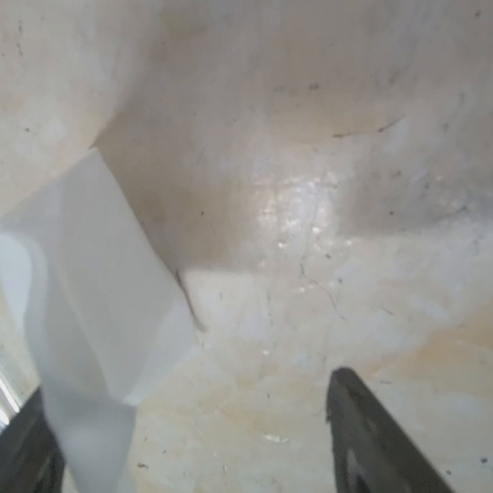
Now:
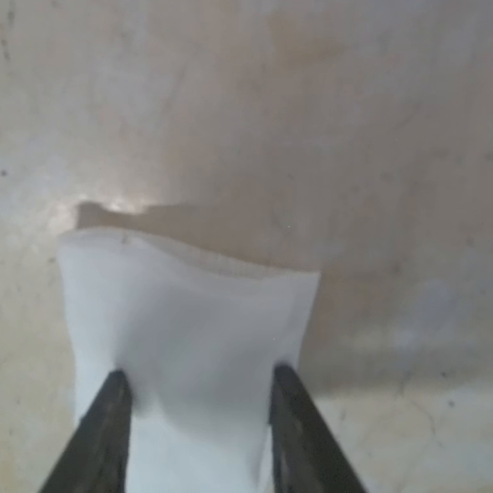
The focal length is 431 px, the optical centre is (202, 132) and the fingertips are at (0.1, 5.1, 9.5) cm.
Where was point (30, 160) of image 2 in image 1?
[41, 119]
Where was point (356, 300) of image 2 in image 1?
[255, 201]
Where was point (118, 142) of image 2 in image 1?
[89, 101]
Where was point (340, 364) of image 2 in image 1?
[258, 252]
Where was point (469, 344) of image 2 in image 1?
[339, 229]
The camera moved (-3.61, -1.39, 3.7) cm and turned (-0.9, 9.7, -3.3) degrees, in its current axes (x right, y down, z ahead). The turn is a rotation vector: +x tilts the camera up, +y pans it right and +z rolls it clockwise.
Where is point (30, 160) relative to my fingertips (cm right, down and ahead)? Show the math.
Same point in image 1: (41, 119)
Lens distortion: small
With the camera's turn undone = (41, 119) rotated by (0.9, -9.7, 3.3) degrees = (-47, 99)
Parallax in x = -47 - 30 = -77 px
Pixels from centre = -47 - 202 = -249 px
Depth = (focal length * move right - pixels from centre * move ahead) / parallax = (431 * (-3.61) - (-249) * 3.7) / (-77) = (-1555.91 - (-921.3)) / (-77) = -634.61 / (-77) = 8.2 cm
Right of the camera = (x - centre x) * depth / focal length = (30 - 202) * 8.2 / 431 = -3.3 cm
Down from the camera = (y - centre y) * depth / focal length = (160 - 132) * 8.2 / 431 = 0.5 cm
Offset = (right, down, depth) - fingertips = (-3.3, 0.5, 8.2) - (0.1, 5.1, 9.5) = (-3.4, -4.6, -1.3) cm
Is that point where the fingertips would close? no
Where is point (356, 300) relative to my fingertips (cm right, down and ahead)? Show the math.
Same point in image 1: (255, 201)
Lens distortion: small
With the camera's turn undone = (255, 201) rotated by (0.9, -9.7, 3.3) degrees = (178, 195)
Parallax in x = 178 - 356 = -178 px
Pixels from centre = 178 - 202 = -24 px
Depth = (focal length * move right - pixels from centre * move ahead) / parallax = (431 * (-3.61) - (-24) * 3.7) / (-178) = (-1555.91 - (-88.8)) / (-178) = -1467.11 / (-178) = 8.2 cm
Right of the camera ≈ 2.9 cm
Down from the camera ≈ 3.0 cm
Offset = (right, down, depth) - fingertips = (2.9, 3.0, 8.2) - (0.1, 5.1, 9.5) = (2.8, -2.1, -1.3) cm
Is that point where the fingertips would close? no
